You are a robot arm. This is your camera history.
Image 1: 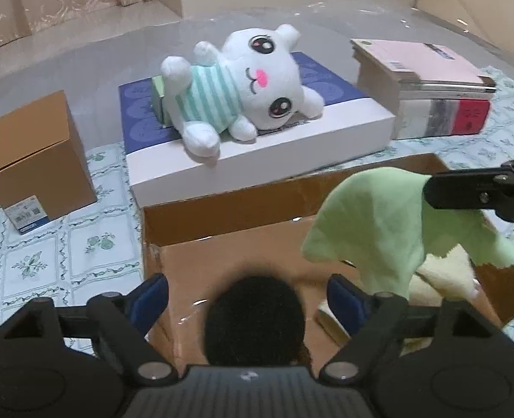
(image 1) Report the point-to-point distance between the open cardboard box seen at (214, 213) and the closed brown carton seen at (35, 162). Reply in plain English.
The distance separating the open cardboard box seen at (214, 213) and the closed brown carton seen at (35, 162) is roughly 0.215 metres.
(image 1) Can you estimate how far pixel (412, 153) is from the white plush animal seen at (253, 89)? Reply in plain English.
Going straight from the white plush animal seen at (253, 89) to pixel (412, 153) covers 0.261 metres.
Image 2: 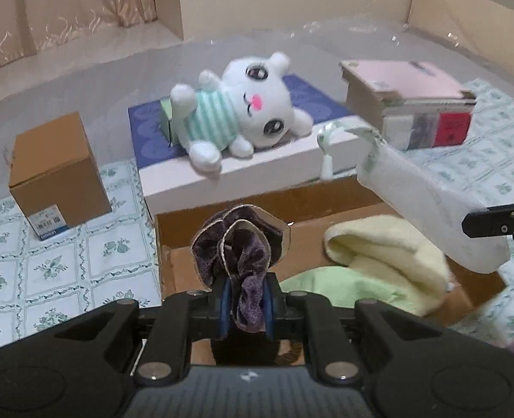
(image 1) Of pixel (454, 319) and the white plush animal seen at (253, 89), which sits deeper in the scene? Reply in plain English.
From the camera's viewpoint, the farther of pixel (454, 319) and the white plush animal seen at (253, 89) is the white plush animal seen at (253, 89).
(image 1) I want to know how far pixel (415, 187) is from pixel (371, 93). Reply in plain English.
The straight-line distance between pixel (415, 187) and pixel (371, 93) is 0.392 metres.
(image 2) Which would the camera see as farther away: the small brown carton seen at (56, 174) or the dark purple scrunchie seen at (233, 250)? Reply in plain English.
Measured from the camera, the farther of the small brown carton seen at (56, 174) and the dark purple scrunchie seen at (233, 250) is the small brown carton.
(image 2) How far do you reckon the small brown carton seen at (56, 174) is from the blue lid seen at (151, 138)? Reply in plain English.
From the small brown carton seen at (56, 174) to the blue lid seen at (151, 138) it is 0.160 metres.
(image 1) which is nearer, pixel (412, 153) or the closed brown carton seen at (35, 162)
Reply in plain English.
Comparing pixel (412, 153) and the closed brown carton seen at (35, 162), the smaller distance from the camera belongs to the closed brown carton seen at (35, 162).
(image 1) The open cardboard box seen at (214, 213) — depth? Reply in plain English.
Looking through the camera, the open cardboard box seen at (214, 213) is about 0.310 metres away.
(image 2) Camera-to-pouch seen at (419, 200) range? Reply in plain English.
The distance from the camera to the pouch seen at (419, 200) is 0.226 metres.
